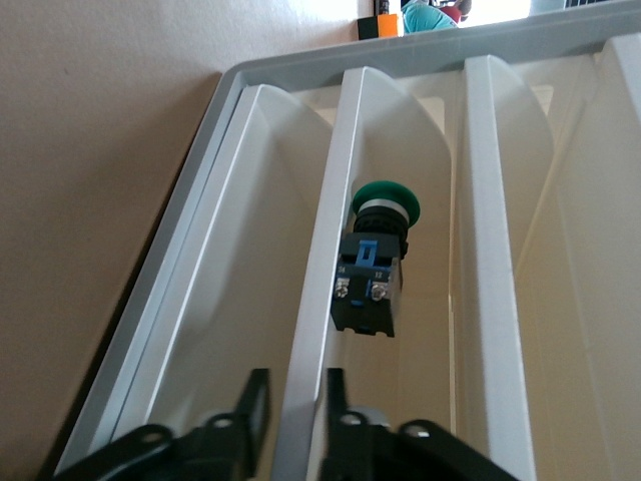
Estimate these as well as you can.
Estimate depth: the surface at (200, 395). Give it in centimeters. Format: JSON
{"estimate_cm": 18.0}
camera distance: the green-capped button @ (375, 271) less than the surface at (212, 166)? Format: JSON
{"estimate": true}
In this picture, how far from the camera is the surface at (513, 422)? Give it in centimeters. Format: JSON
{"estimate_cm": 12.0}
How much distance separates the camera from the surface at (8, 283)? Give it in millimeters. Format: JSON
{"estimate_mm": 125}
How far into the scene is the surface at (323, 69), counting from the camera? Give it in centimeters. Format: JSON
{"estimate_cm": 22.9}
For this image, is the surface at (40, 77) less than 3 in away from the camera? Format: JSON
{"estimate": false}
